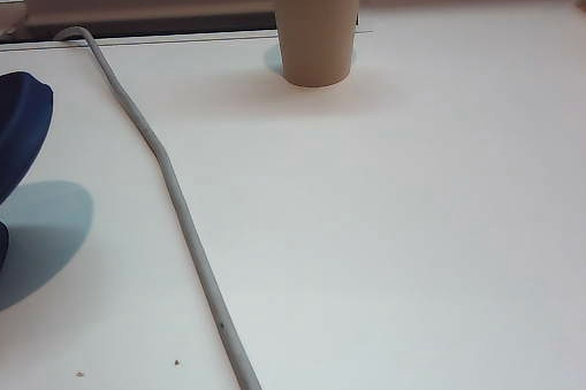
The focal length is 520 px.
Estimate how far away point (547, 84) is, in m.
0.375
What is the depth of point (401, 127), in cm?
35.3
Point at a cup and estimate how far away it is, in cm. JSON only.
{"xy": [316, 21], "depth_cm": 36.9}
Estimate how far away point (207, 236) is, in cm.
28.8
